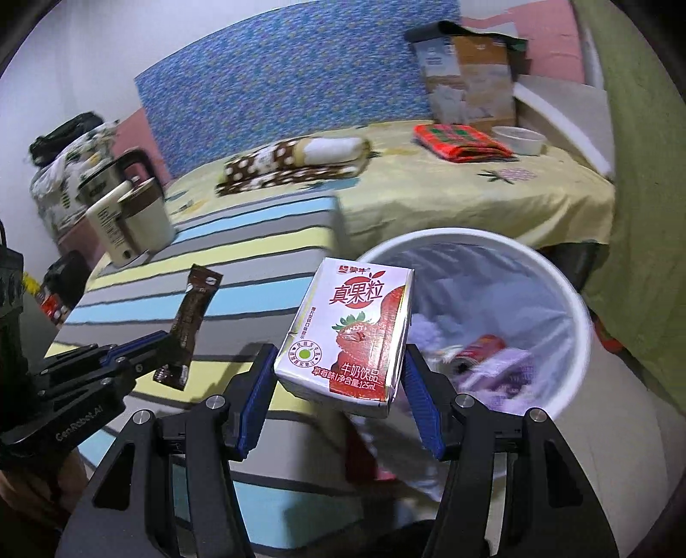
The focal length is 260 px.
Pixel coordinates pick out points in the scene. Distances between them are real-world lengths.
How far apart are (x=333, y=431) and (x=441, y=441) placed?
178 millimetres

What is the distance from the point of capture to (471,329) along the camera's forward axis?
31.0 cm

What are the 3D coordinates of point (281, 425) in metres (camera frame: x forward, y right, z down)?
(0.162, -0.039, 0.099)

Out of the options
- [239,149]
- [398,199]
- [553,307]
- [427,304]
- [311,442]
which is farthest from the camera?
[239,149]

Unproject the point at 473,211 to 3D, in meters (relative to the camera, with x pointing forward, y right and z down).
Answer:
(0.519, 0.308, -0.162)

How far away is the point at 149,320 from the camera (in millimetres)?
278

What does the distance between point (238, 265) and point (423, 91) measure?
1.425 meters

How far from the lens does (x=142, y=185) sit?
14.87 inches

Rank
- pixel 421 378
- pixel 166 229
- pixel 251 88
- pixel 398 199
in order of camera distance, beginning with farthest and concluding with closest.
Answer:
pixel 251 88, pixel 398 199, pixel 166 229, pixel 421 378

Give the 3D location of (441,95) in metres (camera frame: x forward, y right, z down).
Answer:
(0.939, 0.502, -0.896)

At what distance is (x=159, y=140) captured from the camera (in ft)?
3.840

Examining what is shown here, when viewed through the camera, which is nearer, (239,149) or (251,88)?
(251,88)

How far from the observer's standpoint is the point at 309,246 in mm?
324

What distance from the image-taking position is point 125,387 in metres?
0.098

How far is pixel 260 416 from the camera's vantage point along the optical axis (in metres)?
0.082

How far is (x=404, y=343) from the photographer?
0.105 meters

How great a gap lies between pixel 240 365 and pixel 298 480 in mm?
109

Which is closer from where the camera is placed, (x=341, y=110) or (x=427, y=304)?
(x=427, y=304)

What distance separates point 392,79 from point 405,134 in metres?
0.429

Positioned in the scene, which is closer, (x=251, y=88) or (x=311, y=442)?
(x=311, y=442)

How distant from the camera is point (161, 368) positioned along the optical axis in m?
0.151

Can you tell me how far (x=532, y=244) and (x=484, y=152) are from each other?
1.079ft

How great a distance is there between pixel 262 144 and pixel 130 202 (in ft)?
3.728
